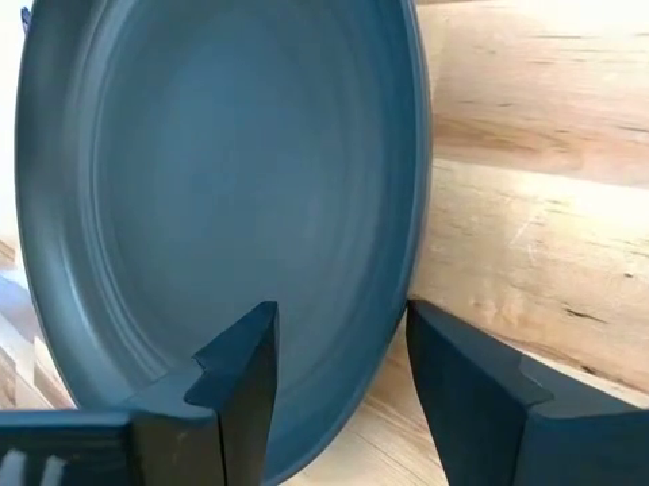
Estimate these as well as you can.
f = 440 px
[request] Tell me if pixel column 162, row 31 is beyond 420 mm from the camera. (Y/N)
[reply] N
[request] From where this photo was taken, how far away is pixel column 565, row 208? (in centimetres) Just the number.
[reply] 11.6
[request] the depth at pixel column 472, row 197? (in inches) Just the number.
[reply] 5.1
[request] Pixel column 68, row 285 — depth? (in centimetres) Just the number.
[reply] 23.4
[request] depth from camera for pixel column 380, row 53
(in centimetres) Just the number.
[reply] 13.5
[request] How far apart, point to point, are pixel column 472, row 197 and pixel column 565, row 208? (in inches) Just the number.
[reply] 1.0
